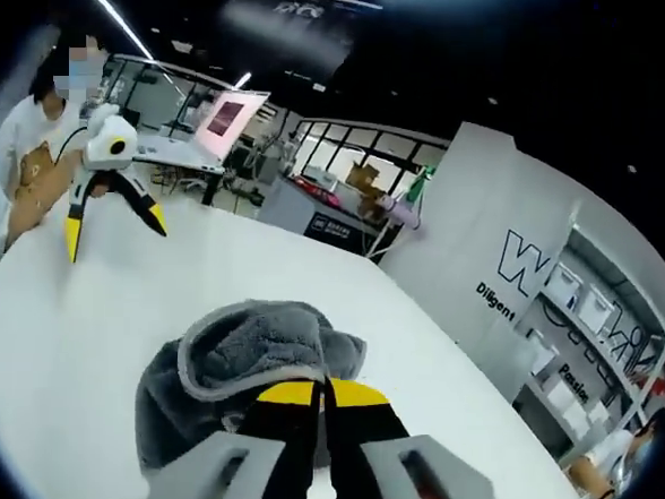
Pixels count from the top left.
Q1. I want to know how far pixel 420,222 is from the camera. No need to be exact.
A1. 259 cm

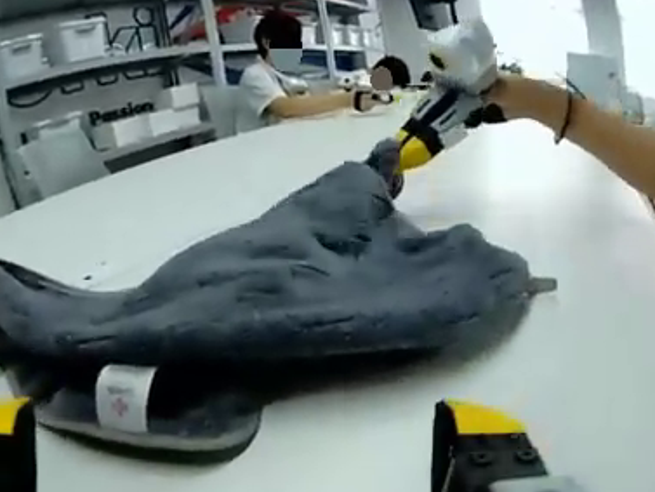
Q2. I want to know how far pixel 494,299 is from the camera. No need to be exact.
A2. 25 cm

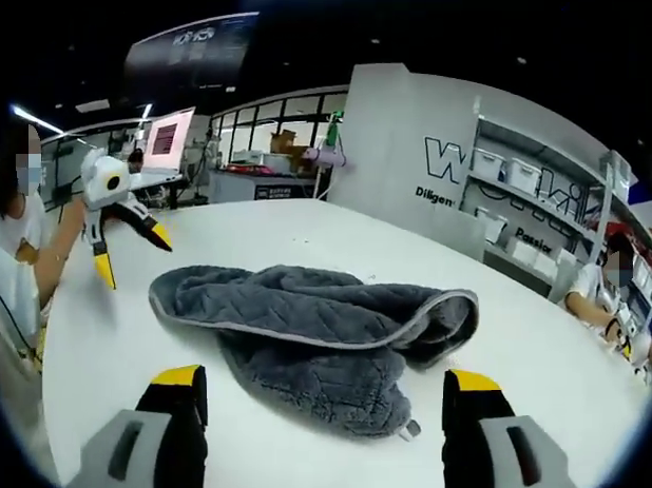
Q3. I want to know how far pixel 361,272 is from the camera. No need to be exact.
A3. 47 cm

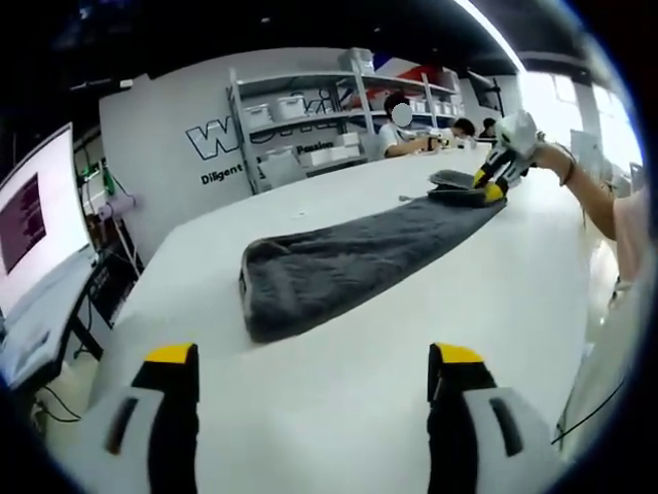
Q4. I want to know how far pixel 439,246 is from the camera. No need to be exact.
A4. 27 cm

